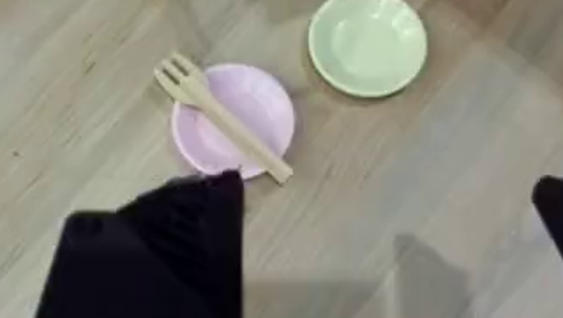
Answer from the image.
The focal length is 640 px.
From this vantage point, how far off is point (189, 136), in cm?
Its depth is about 41.0 centimeters.

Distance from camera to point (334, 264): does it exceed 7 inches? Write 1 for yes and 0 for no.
1

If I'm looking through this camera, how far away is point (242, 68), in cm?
The depth is 42.3 centimeters.

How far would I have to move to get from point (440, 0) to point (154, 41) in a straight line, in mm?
Somewhere around 203 millimeters.

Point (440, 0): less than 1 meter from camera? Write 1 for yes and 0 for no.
1

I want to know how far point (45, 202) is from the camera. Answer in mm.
I'd say 401 millimeters.

